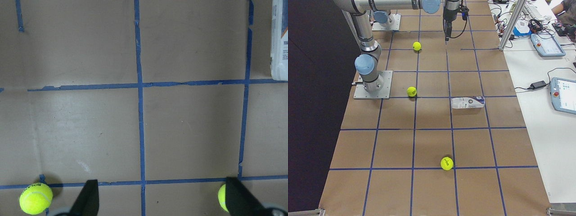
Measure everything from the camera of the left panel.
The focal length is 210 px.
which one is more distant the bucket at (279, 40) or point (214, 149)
Point (214, 149).

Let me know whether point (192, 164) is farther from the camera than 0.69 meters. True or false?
False.

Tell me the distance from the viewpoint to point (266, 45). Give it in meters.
~0.447 meters.

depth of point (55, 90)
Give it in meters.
~0.461 meters.

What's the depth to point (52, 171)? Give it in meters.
~0.502 meters.

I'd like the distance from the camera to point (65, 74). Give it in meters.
~0.454 meters.

